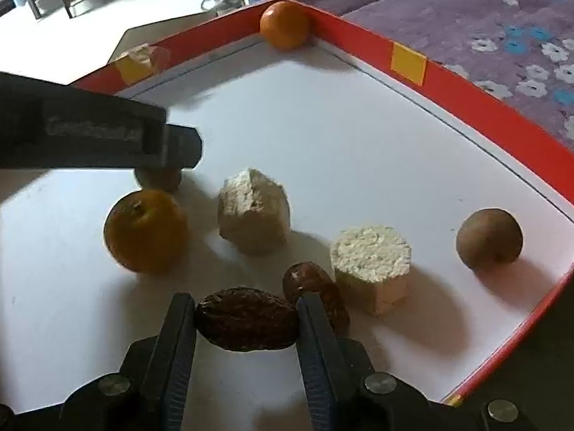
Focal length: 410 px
If the gripper fingers can only open to 5 centimetres, is the orange seen at (147, 230) too wide to fit between them? (Y/N)
Answer: N
Taking the brown round fruit seen at (491, 236) as the fixed target, in which direction, right or left, must the orange seen at (147, 230) travel within the frame?
Answer: right
